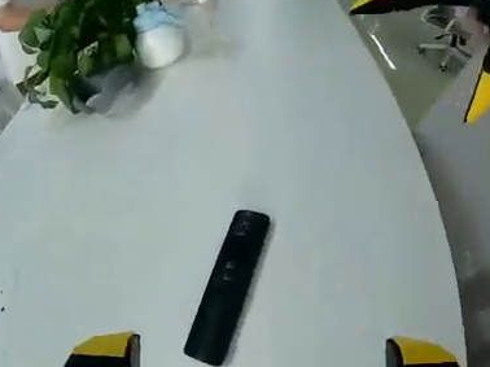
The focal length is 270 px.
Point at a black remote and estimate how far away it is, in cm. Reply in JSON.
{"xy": [209, 336], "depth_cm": 21.0}
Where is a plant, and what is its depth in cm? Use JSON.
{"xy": [77, 40], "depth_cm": 36.3}
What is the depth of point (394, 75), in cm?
160.4
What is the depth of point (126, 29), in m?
0.416
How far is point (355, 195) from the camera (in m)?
0.284
